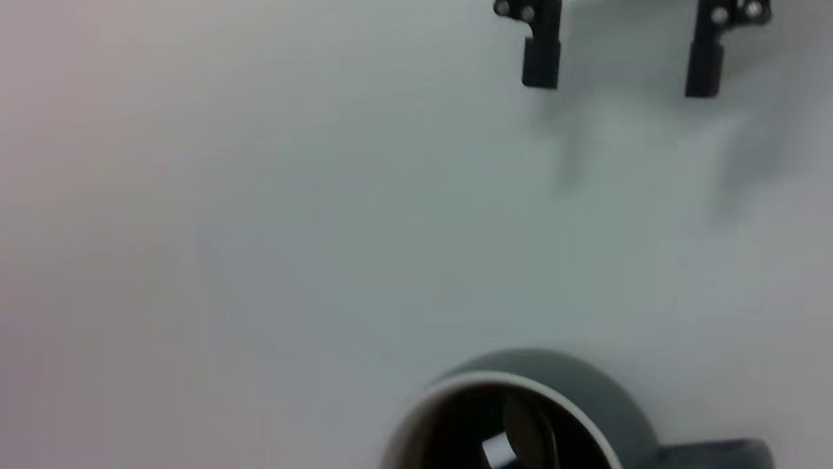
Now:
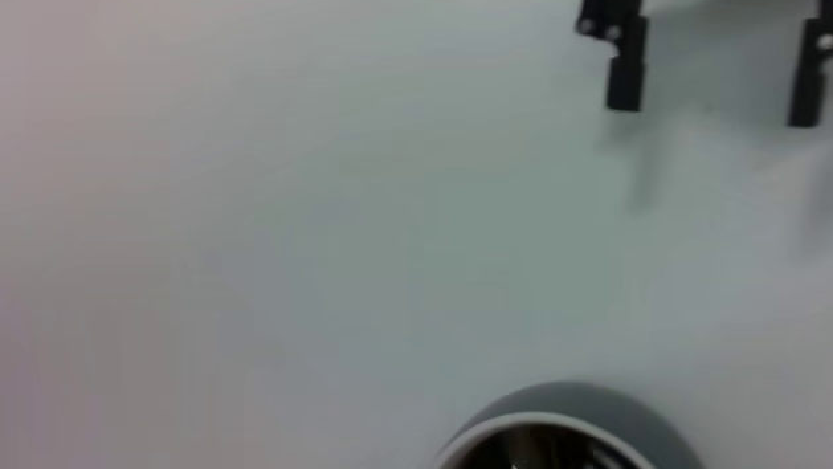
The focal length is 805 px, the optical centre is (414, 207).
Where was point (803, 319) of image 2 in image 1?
[716, 283]
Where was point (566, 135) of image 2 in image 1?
[497, 122]
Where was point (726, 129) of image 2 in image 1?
[642, 109]
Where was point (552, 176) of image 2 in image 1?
[486, 161]
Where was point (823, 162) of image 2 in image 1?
[730, 136]
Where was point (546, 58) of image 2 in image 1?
[476, 50]
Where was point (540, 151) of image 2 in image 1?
[474, 138]
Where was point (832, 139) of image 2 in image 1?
[738, 115]
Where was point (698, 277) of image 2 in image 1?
[621, 249]
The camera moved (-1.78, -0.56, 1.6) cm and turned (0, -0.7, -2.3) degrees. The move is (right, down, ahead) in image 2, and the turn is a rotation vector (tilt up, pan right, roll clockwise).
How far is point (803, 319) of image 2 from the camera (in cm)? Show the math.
Same point in image 1: (716, 283)
Lens distortion: small
Corrected for the turn = (716, 283) rotated by (0, 0.7, 2.3) degrees = (724, 296)
Disparity in x = 724 - 803 = -79 px
Pixels from centre = 724 - 414 = 310 px
Depth = (focal length · move right - pixels from centre · move ahead) / disparity = (805 · (-1.78) - 310 · 1.6) / (-79) = (-1432.9 - 496) / (-79) = -1928.9 / (-79) = 24.4 cm
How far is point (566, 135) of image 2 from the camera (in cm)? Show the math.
Same point in image 1: (497, 122)
Lens distortion: small
Corrected for the turn = (497, 122) rotated by (0, 0.7, 2.3) degrees = (510, 125)
Disparity in x = 510 - 566 = -56 px
Pixels from centre = 510 - 414 = 96 px
Depth = (focal length · move right - pixels from centre · move ahead) / disparity = (805 · (-1.78) - 96 · 1.6) / (-56) = (-1432.9 - 153.6) / (-56) = -1586.5 / (-56) = 28.3 cm
